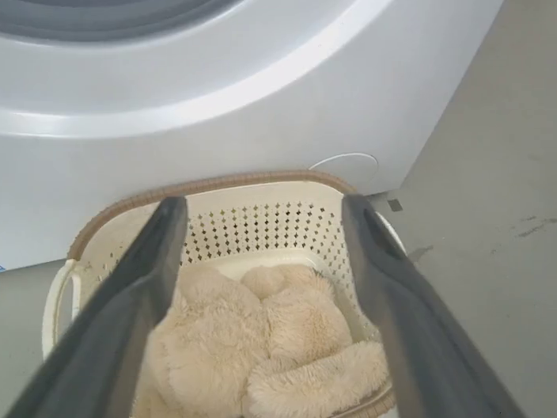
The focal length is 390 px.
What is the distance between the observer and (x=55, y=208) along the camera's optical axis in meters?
0.392

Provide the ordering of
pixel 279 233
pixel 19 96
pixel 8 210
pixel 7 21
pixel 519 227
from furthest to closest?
pixel 519 227, pixel 279 233, pixel 8 210, pixel 19 96, pixel 7 21

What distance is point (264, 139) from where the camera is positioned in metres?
0.378

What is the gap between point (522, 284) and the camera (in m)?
0.518

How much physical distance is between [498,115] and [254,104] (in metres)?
0.537

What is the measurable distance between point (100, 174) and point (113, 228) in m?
0.059

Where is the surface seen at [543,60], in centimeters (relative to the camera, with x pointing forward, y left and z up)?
(74.8, -53.3, 29.8)

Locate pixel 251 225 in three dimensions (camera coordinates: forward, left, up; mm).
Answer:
(468, 34, -20)

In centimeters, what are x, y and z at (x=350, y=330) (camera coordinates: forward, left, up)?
(43.9, -7.9, -13.5)

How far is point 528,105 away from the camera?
27.07 inches

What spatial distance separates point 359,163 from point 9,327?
470 millimetres

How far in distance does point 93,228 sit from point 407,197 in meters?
0.430

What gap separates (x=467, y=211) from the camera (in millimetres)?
574

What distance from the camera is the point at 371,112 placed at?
385 mm

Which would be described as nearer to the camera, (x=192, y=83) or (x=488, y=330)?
(x=192, y=83)

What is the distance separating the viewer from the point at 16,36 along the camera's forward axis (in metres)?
0.251

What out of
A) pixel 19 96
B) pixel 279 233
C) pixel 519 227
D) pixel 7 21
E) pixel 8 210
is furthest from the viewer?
pixel 519 227

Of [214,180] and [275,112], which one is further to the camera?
[214,180]

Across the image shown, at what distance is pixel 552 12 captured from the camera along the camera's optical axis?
0.828 metres

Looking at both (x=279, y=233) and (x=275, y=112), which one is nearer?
(x=275, y=112)

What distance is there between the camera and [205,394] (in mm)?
341

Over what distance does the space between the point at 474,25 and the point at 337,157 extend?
18.6cm

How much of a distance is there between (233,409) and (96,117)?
0.905 feet
